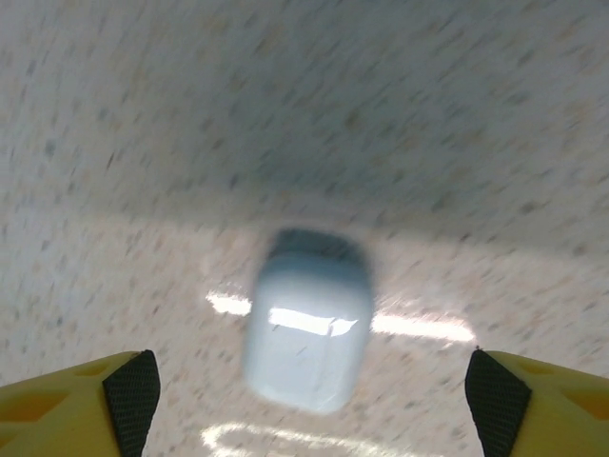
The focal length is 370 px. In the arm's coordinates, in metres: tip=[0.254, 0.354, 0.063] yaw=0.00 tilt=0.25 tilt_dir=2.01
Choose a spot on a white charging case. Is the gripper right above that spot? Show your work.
White charging case: pixel (311, 313)
Going straight down, the gripper lands at: (323, 304)
Error right in the image ≈ -0.004 m
Error up in the image ≈ -0.004 m
Image right, in the arm's axes = (cos(yaw), sin(yaw)) = (cos(0.00), sin(0.00)) = (1.000, 0.000)
Image up, in the arm's axes = (-sin(yaw), cos(yaw)) = (0.000, 1.000)
Move = error right × image right + error up × image up = -0.004 × (1.000, 0.000) + (-0.004) × (0.000, 1.000) = (-0.004, -0.004) m
Target = tip + move = (0.254, 0.354) + (-0.004, -0.004) = (0.250, 0.350) m
Length of the move = √((-0.004)² + (-0.004)²) = 0.006 m
Lined up (within 0.02 m)? 0.006 < 0.02, so yes
